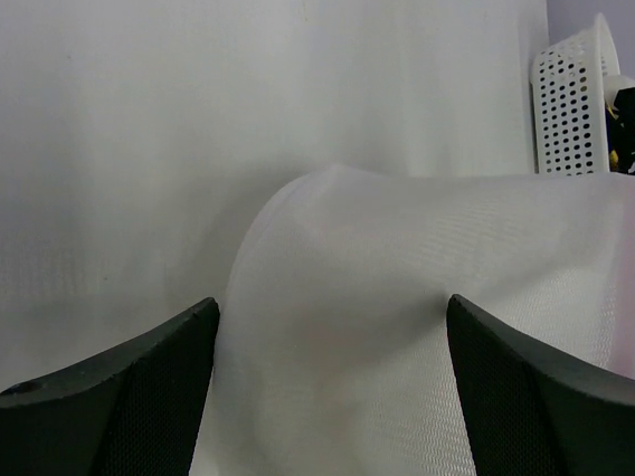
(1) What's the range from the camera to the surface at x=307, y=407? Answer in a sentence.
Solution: From where the picture was taken, the surface at x=307, y=407 is about 14.8 cm away.
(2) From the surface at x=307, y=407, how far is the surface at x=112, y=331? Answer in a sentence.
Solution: The surface at x=112, y=331 lies at a distance from the surface at x=307, y=407 of about 7.6 cm.
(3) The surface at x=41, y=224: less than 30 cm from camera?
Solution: Yes.
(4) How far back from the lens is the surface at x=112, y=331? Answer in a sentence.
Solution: The z-distance from the camera to the surface at x=112, y=331 is 16.0 cm.
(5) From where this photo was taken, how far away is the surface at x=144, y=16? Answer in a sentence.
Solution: From where the picture was taken, the surface at x=144, y=16 is about 17.9 cm away.
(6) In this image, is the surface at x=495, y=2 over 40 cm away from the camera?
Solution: Yes.
